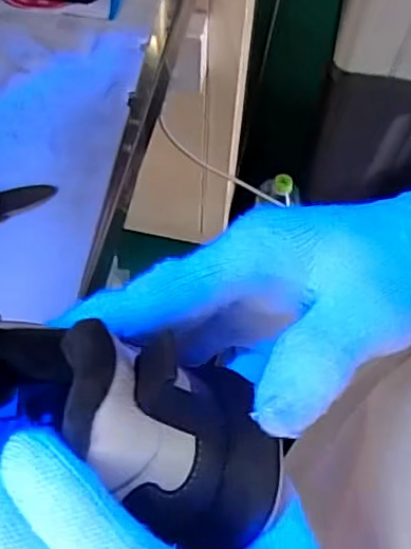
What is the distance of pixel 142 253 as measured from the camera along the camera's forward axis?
1.12 meters

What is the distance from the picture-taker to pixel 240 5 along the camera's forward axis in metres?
0.67

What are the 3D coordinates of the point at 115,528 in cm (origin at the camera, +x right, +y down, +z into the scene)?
(-2.8, 7.5, 19.2)

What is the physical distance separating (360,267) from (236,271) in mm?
50

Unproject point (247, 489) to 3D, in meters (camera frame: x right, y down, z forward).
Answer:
(0.015, 0.082, 0.254)

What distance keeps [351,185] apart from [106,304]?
90.7 cm

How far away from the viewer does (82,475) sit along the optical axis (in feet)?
0.64

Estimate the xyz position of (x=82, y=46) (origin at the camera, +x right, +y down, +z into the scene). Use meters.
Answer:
(-0.101, -0.188, 0.494)

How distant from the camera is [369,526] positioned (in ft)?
1.08

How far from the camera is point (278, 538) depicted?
266mm

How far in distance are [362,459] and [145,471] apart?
16.2 cm

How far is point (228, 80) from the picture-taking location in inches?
29.21

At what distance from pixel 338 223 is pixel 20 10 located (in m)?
0.38

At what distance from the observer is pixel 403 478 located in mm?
325

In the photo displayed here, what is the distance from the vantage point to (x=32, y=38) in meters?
0.48

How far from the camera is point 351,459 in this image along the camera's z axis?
0.34 m
